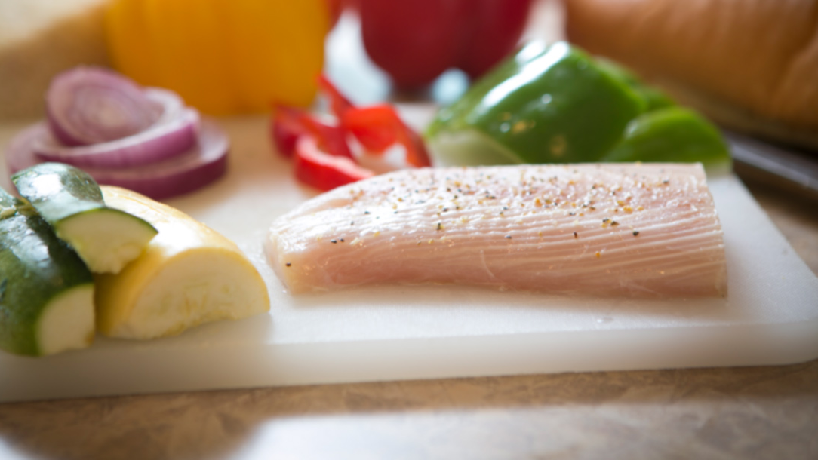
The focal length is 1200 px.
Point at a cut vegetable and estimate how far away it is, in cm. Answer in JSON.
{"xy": [149, 174], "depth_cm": 44.2}
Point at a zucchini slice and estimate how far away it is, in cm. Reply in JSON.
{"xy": [175, 277], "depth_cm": 35.6}
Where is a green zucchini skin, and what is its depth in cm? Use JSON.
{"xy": [83, 215], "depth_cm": 34.4}
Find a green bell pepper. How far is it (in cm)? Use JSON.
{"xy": [570, 115], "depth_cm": 45.9}
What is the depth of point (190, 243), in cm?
35.7
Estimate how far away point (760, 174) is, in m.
0.462
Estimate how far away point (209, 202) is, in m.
0.450
